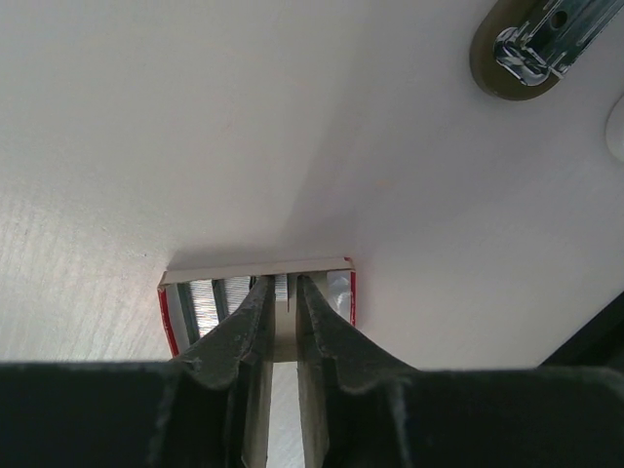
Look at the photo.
<question>The surface at x=540, y=132 is it farther from camera than the surface at x=161, y=334?</question>
<answer>no</answer>
<question>The surface at x=401, y=333 is it farther from camera than the surface at x=314, y=367?</question>
<answer>yes</answer>
<question>distance from camera to the surface at x=116, y=115? Tell me briefly.</question>
<answer>The z-distance from the camera to the surface at x=116, y=115 is 5.0 inches.</answer>
<question>6 inches — is the surface at x=184, y=40 closer than that to the camera?</question>
<answer>yes</answer>
